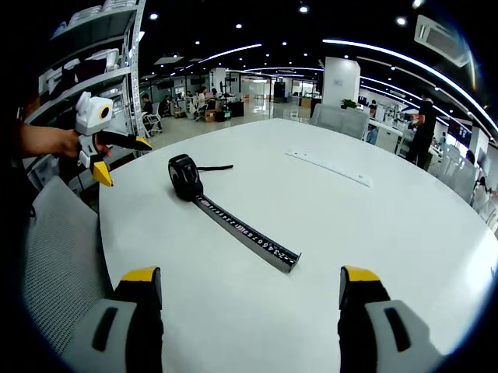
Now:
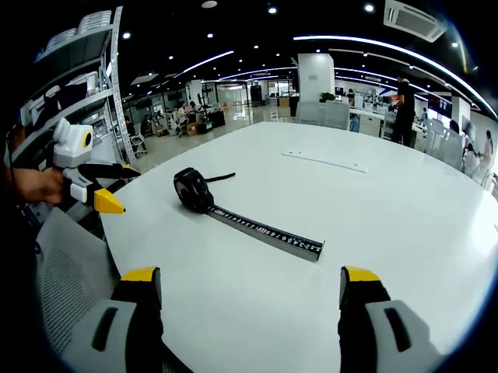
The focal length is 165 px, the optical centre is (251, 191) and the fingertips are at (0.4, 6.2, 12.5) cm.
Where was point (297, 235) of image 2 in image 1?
[274, 241]
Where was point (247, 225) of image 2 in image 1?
[227, 221]
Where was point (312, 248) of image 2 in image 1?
[286, 258]
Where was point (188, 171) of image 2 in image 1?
[182, 157]
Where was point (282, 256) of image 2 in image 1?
[256, 260]
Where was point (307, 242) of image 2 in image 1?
[283, 250]
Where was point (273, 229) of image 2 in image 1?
[251, 230]
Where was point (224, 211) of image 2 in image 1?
[210, 202]
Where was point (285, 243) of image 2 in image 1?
[260, 247]
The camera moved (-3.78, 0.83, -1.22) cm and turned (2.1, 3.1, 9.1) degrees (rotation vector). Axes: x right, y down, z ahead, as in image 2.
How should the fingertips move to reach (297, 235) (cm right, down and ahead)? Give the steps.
Same point in image 1: (274, 241)
Lens distortion: small
Corrected for the turn = (274, 241) rotated by (-2.1, -3.1, -9.1) degrees = (273, 244)
Shift in x = 273 - 297 = -24 px
Pixels from centre = 273 - 251 = 22 px
Depth = (focal length · move right - pixels from centre · move ahead) / shift = (165 · (-3.78) - 22 · (-1.22)) / (-24) = (-623.7 - (-26.84)) / (-24) = -596.86 / (-24) = 24.9 cm
Right of the camera ≈ 7.3 cm
Down from the camera ≈ 7.0 cm
Offset = (right, down, depth) - fingertips = (7.3, 7.0, 24.9) - (0.4, 6.2, 12.5) = (6.9, 0.8, 12.4) cm
Between the fingers? no
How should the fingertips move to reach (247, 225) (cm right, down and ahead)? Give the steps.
Same point in image 1: (227, 221)
Lens distortion: small
Corrected for the turn = (227, 221) rotated by (-2.1, -3.1, -9.1) degrees = (223, 232)
Shift in x = 223 - 247 = -24 px
Pixels from centre = 223 - 251 = -28 px
Depth = (focal length · move right - pixels from centre · move ahead) / shift = (165 · (-3.78) - (-28) · (-1.22)) / (-24) = (-623.7 - 34.16) / (-24) = -657.86 / (-24) = 27.4 cm
Right of the camera = (x - centre x) · depth / focal length = (247 - 251) · 27.4 / 165 = -0.7 cm
Down from the camera = (y - centre y) · depth / focal length = (225 - 191) · 27.4 / 165 = 5.6 cm
Offset = (right, down, depth) - fingertips = (-0.7, 5.6, 27.4) - (0.4, 6.2, 12.5) = (-1.1, -0.6, 14.9) cm
Between the fingers? no
